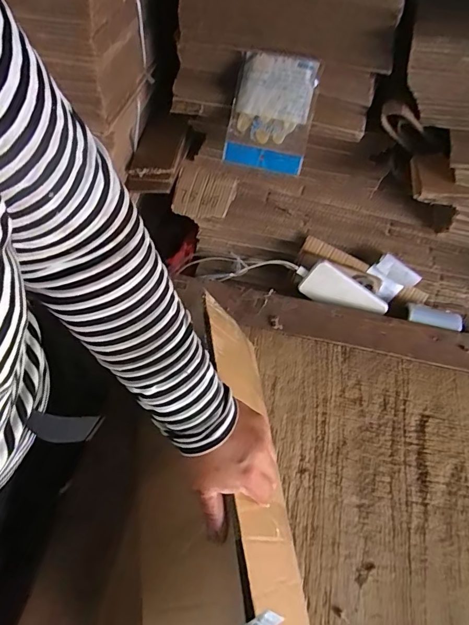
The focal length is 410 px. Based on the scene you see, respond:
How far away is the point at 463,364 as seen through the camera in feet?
2.333

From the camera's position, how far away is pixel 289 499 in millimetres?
570

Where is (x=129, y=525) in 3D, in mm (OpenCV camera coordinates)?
(-141, 288, 554)

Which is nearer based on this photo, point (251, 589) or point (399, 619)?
point (251, 589)

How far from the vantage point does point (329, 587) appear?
1.688ft

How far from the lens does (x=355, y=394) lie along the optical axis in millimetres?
667

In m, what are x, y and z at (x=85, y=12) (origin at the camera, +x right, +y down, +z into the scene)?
(-0.199, -0.402, 0.550)

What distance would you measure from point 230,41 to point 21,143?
56.6 cm

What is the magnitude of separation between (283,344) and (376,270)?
0.772 feet

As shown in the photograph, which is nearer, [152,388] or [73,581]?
[152,388]

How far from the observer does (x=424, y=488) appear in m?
0.590

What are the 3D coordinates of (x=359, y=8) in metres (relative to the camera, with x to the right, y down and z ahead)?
(0.174, -0.426, 0.574)

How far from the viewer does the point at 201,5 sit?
0.618 metres

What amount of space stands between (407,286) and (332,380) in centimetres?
24.9

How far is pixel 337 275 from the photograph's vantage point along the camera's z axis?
76.3cm

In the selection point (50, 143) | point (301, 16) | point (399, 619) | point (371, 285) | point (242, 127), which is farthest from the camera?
point (371, 285)

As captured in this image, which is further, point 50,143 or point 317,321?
point 317,321

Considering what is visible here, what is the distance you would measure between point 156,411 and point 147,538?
10.29 inches

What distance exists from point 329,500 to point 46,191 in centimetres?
53.2

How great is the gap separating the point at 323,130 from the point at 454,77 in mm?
200

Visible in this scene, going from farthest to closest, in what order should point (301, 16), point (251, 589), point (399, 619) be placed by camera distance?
point (301, 16) > point (399, 619) > point (251, 589)

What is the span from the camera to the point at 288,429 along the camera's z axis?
62.9 cm

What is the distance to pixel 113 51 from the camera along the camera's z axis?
2.046ft
